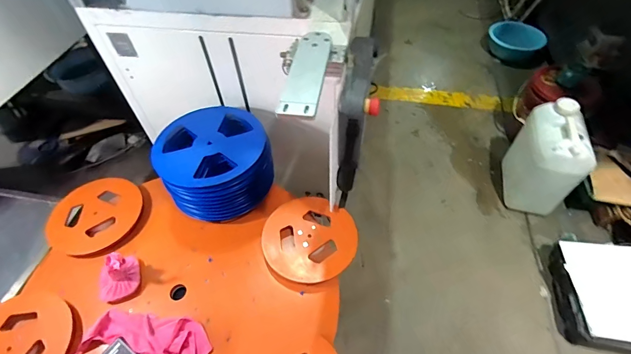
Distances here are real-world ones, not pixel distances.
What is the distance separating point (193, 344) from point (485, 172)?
1.47m

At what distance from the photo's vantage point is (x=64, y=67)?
162.0cm

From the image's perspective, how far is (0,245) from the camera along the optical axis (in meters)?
1.05

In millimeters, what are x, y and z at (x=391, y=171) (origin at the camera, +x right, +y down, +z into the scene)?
(376, -28, 1683)

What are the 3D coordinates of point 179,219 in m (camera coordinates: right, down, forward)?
(-0.428, 0.132, 1.061)

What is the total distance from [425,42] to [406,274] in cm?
163.3

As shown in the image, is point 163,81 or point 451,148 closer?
point 163,81

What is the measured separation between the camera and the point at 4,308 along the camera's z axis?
867 millimetres

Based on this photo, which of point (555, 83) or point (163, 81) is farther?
point (555, 83)

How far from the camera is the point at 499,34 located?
2.02 metres

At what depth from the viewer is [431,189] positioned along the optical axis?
1.65m

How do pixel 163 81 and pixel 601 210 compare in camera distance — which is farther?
pixel 601 210

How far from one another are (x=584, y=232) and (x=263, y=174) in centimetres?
139.1

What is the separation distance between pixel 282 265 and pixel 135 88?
77.4 cm

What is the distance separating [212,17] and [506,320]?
1.46 meters

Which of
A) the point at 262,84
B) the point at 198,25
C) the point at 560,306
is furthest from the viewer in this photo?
the point at 560,306

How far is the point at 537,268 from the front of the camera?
1.39 metres

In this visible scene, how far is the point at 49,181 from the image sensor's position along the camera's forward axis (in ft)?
6.16

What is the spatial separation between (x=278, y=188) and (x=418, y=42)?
1.75 metres

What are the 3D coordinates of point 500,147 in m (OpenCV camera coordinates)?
(0.951, -0.150, 1.741)

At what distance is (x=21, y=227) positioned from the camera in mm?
1080

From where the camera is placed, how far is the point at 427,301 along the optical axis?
135.7cm

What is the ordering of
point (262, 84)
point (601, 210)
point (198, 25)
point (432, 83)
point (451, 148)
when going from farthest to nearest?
point (432, 83) → point (451, 148) → point (601, 210) → point (262, 84) → point (198, 25)
